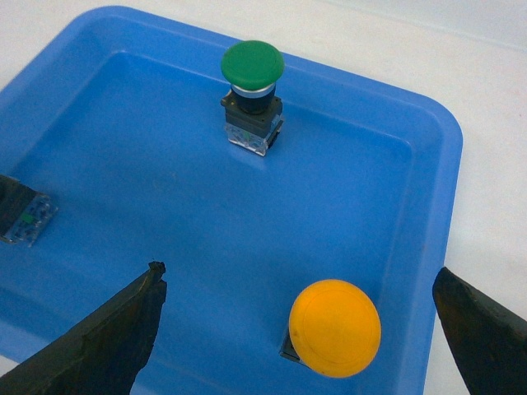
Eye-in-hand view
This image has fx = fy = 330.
the yellow button at (x=333, y=328) L/R of the fingertips: right
the yellow button at (x=333, y=328) vertical alignment error from the gripper axis, hand camera (inches): down 1.8
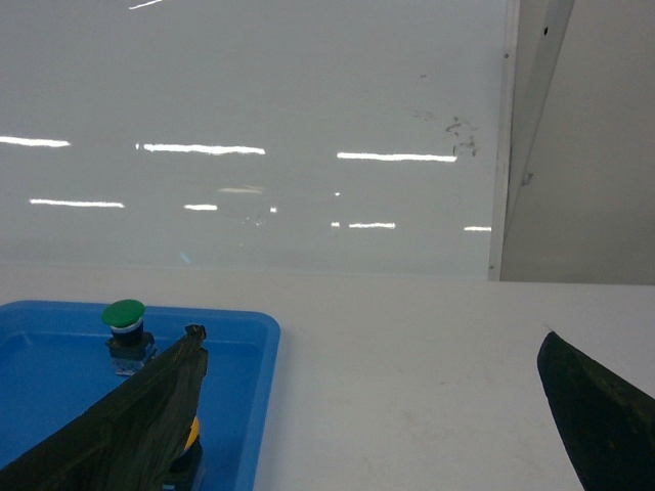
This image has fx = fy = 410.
the blue box at (x=247, y=369) L/R of the fingertips: left
the blue box at (x=247, y=369) vertical alignment error from the gripper axis, hand camera (inches): down 10.2
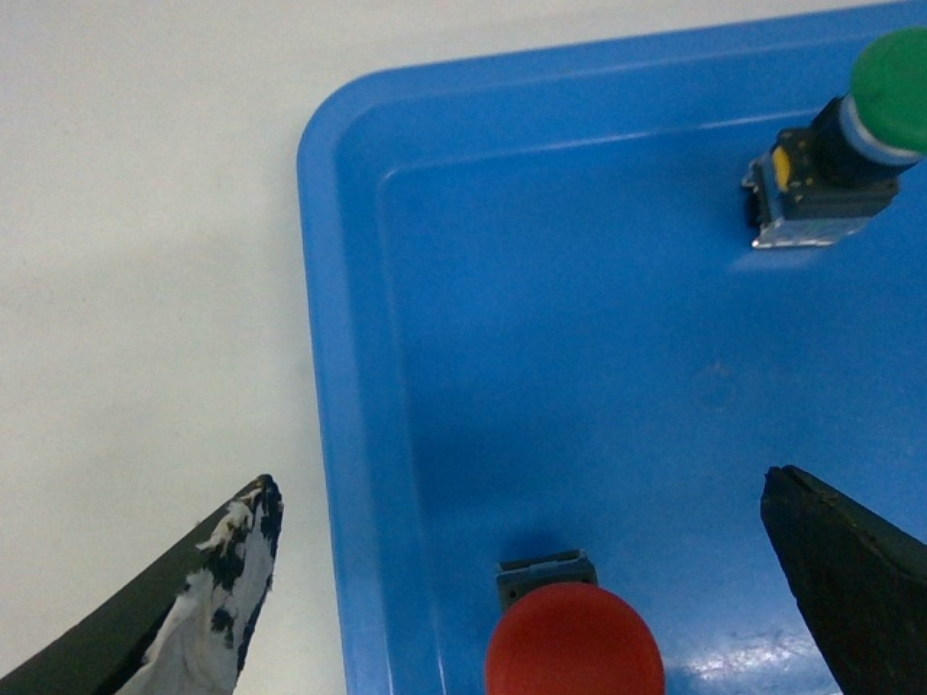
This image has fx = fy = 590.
the red button at (x=574, y=658) L/R of the fingertips: right
the red button at (x=574, y=658) vertical alignment error from the gripper axis, hand camera (inches): down 2.0
